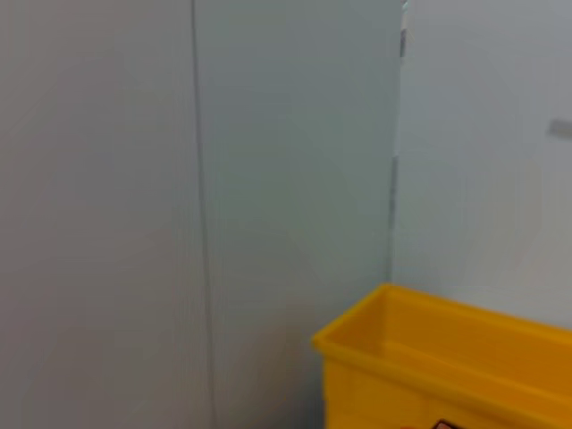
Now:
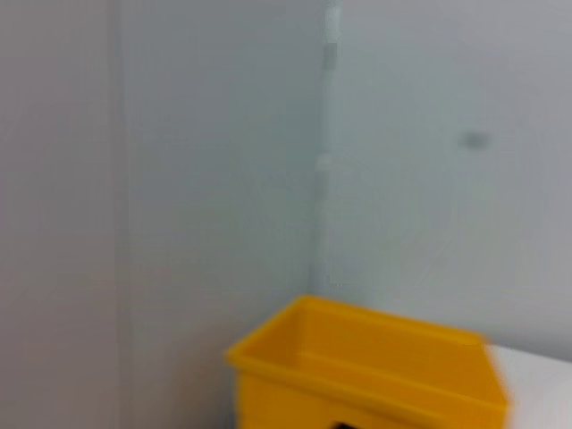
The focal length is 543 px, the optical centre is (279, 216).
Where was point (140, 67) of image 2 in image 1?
[225, 44]
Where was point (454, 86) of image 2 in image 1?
[546, 69]
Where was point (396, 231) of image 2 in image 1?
[473, 222]
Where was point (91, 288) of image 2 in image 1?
[171, 268]
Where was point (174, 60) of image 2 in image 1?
[258, 37]
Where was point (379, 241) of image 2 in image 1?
[453, 233]
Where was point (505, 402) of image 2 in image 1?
out of view
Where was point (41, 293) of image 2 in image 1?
[124, 272]
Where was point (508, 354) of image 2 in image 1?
out of view
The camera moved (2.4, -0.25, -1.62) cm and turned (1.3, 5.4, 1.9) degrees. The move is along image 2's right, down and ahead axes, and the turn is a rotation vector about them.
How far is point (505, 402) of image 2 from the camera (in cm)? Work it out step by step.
In image 1: out of view, so can't triangulate
Depth by eye ≈ 48.0 cm
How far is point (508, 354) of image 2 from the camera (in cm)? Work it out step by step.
In image 1: out of view, so can't triangulate
Depth by eye ≈ 68.4 cm
